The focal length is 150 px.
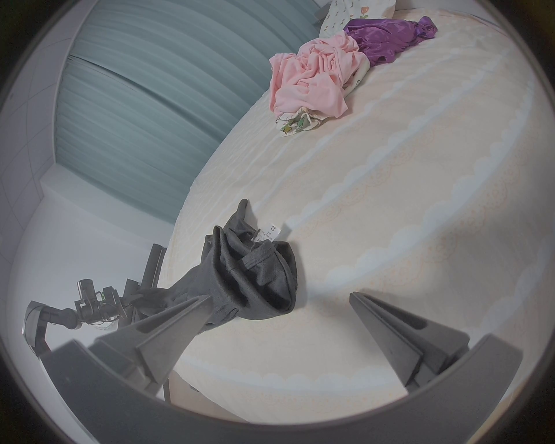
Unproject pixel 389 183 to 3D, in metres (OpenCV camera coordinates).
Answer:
(0.093, -0.032, 0.104)

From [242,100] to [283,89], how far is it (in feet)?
4.29

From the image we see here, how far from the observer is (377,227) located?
0.10 metres

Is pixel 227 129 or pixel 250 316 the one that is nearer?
pixel 250 316

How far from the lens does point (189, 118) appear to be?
116.4cm

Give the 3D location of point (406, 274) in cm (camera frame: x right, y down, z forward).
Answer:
(8.2, 3.3, 7.4)

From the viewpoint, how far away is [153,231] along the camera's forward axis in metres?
1.97

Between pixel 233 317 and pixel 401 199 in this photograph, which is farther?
pixel 233 317

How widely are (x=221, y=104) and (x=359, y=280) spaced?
5.389 ft

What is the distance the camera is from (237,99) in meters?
1.12

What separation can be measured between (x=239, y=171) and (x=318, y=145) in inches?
9.95

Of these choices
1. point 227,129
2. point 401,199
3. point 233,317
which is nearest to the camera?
point 401,199

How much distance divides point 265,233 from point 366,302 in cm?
13.6

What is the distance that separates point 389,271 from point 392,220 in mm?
38

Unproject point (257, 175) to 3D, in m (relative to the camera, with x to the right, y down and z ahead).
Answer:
(-0.039, -0.094, 0.288)

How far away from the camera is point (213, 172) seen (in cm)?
70.6

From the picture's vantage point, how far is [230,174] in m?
0.44

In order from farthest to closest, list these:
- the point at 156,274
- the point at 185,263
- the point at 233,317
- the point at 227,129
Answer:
the point at 156,274, the point at 227,129, the point at 185,263, the point at 233,317

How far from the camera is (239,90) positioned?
105.9 cm

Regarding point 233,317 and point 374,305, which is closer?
point 374,305

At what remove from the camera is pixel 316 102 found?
6.50 inches

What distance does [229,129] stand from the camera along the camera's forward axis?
1325 millimetres

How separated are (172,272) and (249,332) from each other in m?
0.61
